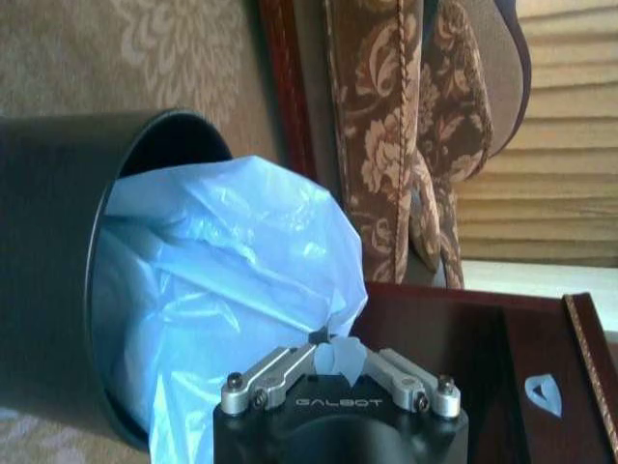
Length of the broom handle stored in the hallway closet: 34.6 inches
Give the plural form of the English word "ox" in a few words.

The plural is "oxen"

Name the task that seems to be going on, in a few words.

Possibly throwing away some litter

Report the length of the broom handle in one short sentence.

The broom handle is 34.6 inches long.

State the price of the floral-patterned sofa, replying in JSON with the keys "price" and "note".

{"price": null, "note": "The price can't be told from the photo."}

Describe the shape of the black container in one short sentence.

It is roughly cylindrical with a round, open rim.

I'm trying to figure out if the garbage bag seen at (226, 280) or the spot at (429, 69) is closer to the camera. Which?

The garbage bag seen at (226, 280)

